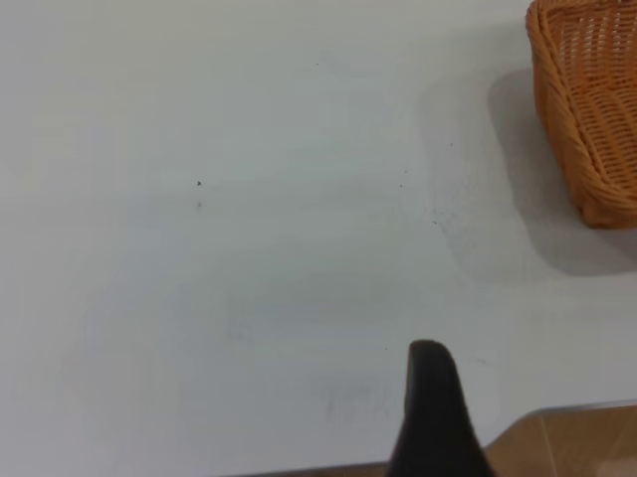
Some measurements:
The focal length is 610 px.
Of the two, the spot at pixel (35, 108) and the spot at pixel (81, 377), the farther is the spot at pixel (35, 108).
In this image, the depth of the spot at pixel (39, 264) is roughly 18in.
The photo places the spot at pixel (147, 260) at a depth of 18in.
